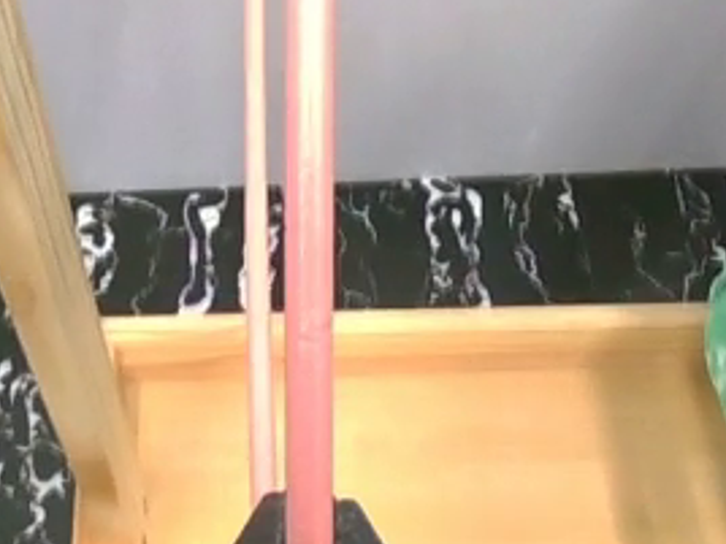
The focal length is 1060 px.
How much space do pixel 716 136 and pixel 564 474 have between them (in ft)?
0.907

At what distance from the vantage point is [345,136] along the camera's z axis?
0.693 metres

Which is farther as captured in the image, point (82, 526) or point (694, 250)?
point (694, 250)

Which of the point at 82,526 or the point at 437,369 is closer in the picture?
the point at 82,526

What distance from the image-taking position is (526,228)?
0.717 meters

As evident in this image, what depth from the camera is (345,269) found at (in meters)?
0.686

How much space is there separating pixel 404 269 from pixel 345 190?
7.4 cm

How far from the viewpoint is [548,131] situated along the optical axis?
2.333ft

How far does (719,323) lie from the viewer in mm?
525

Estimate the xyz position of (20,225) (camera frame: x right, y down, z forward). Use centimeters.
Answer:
(-9.8, -1.3, 30.1)

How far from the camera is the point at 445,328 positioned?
1.987ft

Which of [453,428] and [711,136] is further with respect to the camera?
[711,136]

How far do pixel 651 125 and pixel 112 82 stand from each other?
350 mm

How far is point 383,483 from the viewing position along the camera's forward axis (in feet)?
1.944

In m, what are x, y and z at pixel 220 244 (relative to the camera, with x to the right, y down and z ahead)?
(-0.093, -0.017, 0.690)

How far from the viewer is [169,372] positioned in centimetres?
61.2

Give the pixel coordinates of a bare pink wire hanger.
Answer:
(310, 131)

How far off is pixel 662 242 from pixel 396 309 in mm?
191
